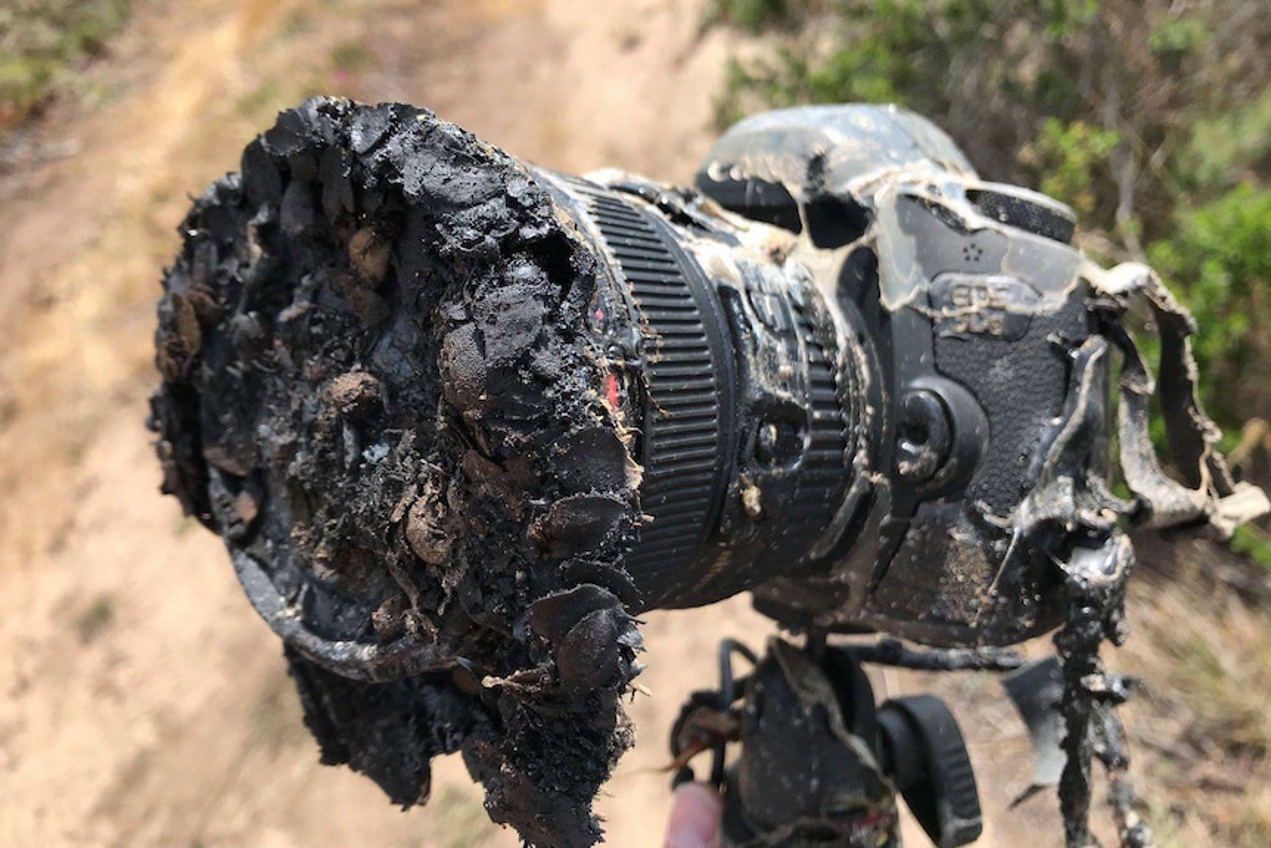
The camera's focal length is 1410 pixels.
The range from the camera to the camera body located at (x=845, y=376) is 32.5 centimetres.
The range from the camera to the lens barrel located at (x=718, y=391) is 28.4 centimetres.
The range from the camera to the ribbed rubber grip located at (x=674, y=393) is 27.4 centimetres.
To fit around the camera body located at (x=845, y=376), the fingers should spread 13.5 centimetres.
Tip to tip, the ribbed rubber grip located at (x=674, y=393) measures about 7.8 centimetres.
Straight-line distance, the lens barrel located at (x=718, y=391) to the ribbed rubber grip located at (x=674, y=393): 1.4 centimetres.
